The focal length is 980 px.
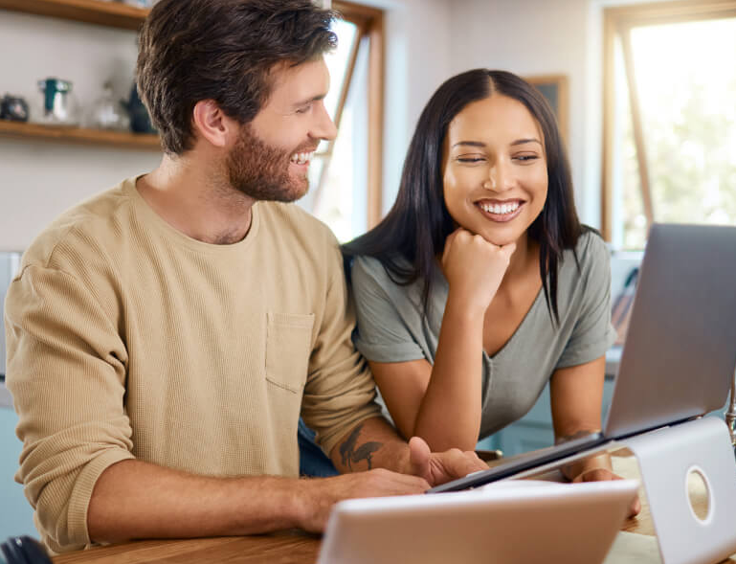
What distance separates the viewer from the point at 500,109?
1.71 m

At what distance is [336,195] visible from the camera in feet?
15.7

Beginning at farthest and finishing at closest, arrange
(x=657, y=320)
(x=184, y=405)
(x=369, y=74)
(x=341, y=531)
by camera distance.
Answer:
(x=369, y=74) → (x=184, y=405) → (x=657, y=320) → (x=341, y=531)

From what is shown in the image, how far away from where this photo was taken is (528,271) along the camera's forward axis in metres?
1.84

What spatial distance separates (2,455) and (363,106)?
2705mm

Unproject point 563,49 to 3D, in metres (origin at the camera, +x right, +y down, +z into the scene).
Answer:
(0.90, -1.07, 4.49)

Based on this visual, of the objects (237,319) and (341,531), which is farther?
(237,319)

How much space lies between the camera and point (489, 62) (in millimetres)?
4732

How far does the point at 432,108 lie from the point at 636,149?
300 cm

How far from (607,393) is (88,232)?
7.17ft

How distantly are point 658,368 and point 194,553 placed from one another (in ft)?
1.82

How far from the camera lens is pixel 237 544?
1.17 metres

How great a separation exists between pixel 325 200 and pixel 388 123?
48cm

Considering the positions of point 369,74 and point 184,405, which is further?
point 369,74

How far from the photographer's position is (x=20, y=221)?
3247 mm

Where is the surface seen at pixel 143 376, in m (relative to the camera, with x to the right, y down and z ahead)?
(-0.33, 0.14, 1.42)

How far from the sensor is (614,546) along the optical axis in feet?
3.73

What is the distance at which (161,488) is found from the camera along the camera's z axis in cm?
122

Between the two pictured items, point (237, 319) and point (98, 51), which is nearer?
point (237, 319)

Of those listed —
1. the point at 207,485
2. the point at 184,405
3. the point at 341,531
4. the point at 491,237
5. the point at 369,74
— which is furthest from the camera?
the point at 369,74

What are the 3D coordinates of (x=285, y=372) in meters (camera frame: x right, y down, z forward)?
(-0.13, 0.15, 1.59)

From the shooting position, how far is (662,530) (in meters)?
0.99

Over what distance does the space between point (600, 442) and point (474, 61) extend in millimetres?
4030
